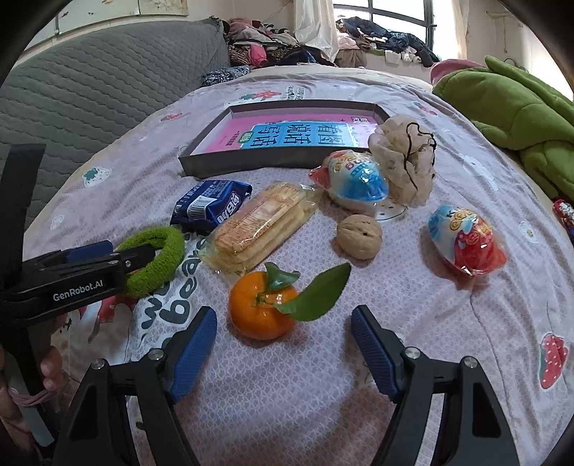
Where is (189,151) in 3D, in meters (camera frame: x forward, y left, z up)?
(0.270, 0.136, 0.142)

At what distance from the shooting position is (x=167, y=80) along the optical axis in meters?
0.710

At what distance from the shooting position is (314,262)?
0.151 meters

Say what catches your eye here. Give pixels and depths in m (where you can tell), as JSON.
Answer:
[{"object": "orange mandarin", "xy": [262, 307], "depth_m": 0.104}, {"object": "ring", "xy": [154, 256]}, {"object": "walnut", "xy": [359, 235], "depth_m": 0.142}, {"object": "green blanket", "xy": [513, 108]}, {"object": "cracker pack", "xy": [264, 224], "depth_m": 0.144}, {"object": "beige scrunchie", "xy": [404, 158], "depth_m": 0.160}]

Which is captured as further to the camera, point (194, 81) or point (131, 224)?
point (194, 81)

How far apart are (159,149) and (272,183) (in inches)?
11.97

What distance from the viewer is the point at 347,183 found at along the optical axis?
6.22 inches

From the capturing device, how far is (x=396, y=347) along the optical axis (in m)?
0.076

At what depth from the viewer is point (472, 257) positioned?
111 mm

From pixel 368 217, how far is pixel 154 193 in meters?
0.252

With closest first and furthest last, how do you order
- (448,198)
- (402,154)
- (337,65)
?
(402,154) → (448,198) → (337,65)

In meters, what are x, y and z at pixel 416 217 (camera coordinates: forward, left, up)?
(0.175, -0.120, 0.031)

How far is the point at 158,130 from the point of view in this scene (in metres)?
0.428

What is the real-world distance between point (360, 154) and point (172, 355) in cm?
18.7

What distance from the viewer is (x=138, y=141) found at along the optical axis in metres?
0.402

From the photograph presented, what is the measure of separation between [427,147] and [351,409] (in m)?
0.242

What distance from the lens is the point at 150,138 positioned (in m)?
0.395

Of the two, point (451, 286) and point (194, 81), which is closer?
point (451, 286)
